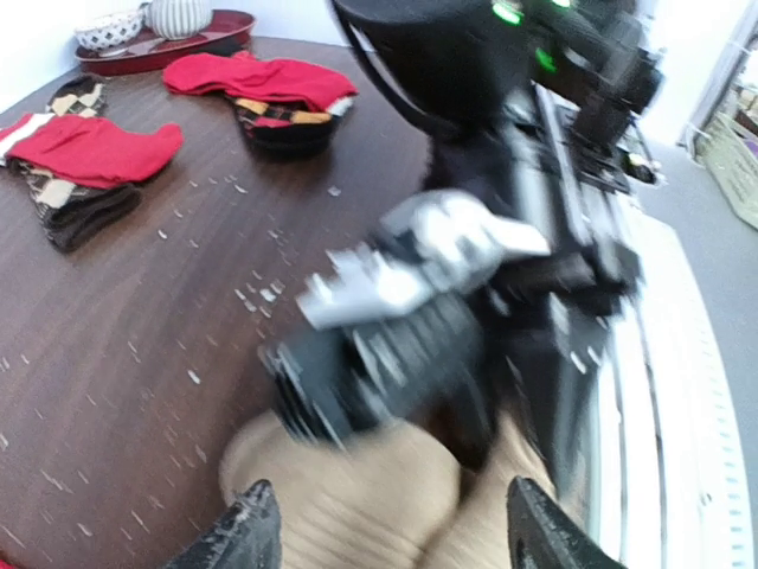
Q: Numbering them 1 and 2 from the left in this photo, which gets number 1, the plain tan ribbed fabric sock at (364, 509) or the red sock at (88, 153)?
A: the red sock
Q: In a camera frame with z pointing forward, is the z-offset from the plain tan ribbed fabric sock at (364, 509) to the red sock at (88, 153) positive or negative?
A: positive
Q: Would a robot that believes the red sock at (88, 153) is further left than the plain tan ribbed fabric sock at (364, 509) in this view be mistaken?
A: no
